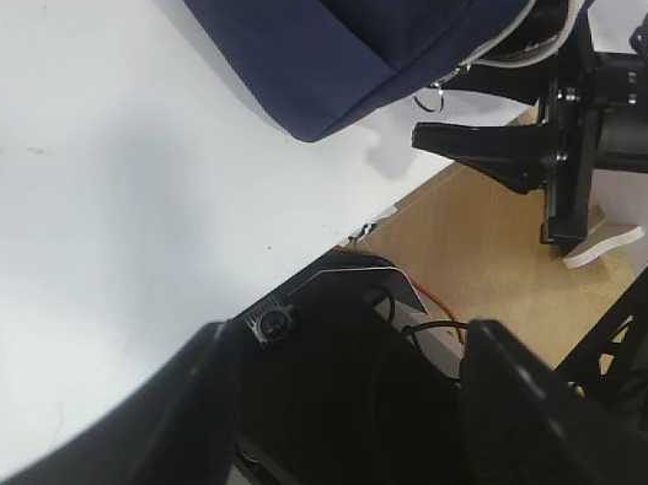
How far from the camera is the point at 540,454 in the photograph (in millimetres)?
80

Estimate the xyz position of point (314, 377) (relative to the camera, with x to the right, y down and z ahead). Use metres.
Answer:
(-0.012, 0.162, 0.743)

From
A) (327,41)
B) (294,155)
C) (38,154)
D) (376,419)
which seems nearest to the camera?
(327,41)

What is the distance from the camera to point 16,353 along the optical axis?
31.2cm

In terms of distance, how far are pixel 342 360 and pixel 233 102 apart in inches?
19.19

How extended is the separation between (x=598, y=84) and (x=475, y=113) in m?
0.160

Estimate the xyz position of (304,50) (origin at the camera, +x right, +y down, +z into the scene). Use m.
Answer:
(-0.009, -0.086, 0.267)

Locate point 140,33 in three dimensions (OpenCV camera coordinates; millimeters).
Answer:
(-100, -115, 331)

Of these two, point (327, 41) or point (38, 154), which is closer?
point (327, 41)

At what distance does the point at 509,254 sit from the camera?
136.5 cm

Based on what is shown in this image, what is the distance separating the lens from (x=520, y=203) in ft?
4.500

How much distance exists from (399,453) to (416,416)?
0.175 feet

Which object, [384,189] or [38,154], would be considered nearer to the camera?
[38,154]

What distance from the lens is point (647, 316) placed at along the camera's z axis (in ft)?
1.722

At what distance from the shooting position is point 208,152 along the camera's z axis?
0.345 m

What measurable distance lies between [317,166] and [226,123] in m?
0.061

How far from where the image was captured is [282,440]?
0.676m

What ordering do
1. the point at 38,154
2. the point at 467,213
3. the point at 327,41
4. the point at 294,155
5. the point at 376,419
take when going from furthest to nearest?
1. the point at 467,213
2. the point at 376,419
3. the point at 294,155
4. the point at 38,154
5. the point at 327,41

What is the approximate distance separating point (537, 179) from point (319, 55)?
114 millimetres

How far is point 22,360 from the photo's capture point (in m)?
0.313

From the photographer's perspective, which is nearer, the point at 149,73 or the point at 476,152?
the point at 476,152

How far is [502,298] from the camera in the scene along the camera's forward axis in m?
1.361

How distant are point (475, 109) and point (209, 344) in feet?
1.154
